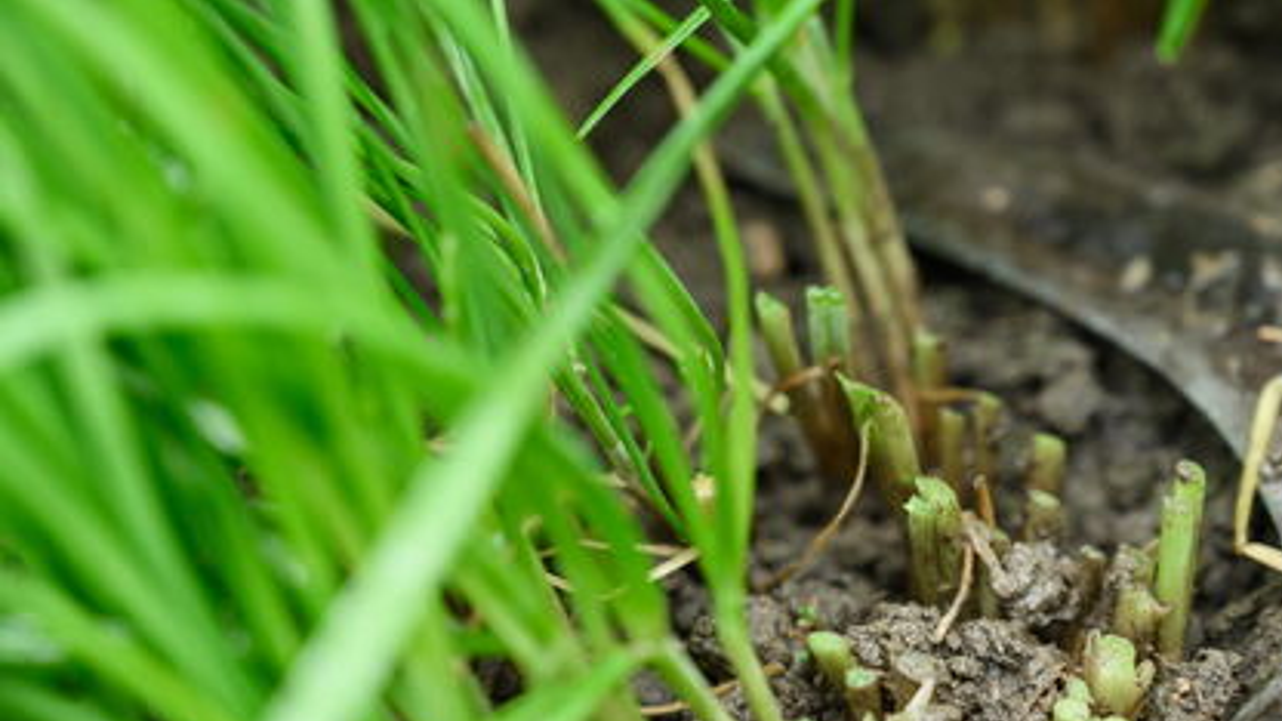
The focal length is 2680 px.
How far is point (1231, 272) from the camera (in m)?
0.44
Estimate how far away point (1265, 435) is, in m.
0.40
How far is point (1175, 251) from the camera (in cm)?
45.1
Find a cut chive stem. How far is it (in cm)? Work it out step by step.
Location: (1178, 556)
Opposite edges: (1169, 657), (1188, 460)
Apparent span = sqrt((1188 - 1169)**2 + (657 - 460)**2) = 198 px
Real span ~ 2.7 cm
Distance = focal length * real span / apparent span = 2680 * 2.7 / 198 = 36.5 cm
